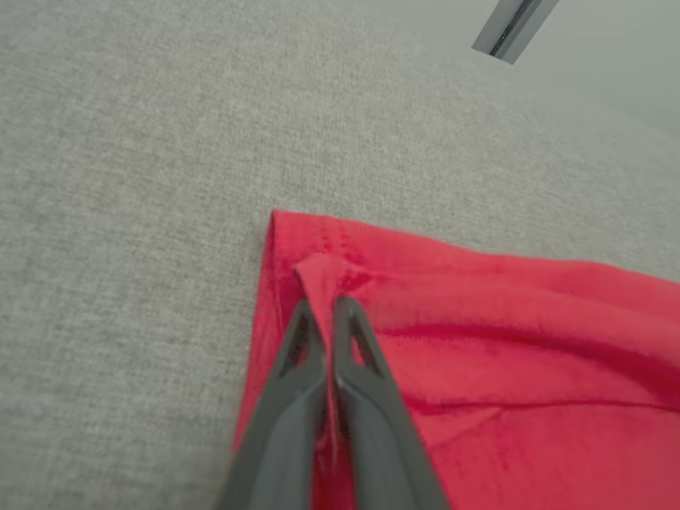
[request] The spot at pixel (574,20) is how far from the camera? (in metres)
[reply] 0.568 m.
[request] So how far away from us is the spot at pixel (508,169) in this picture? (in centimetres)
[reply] 19.1 cm.
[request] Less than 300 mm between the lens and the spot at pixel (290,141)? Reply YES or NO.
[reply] YES.
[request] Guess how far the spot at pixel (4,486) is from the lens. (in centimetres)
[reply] 7.2 cm.
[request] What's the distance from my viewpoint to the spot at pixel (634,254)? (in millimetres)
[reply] 183 mm.
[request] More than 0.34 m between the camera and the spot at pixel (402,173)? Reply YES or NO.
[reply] NO.
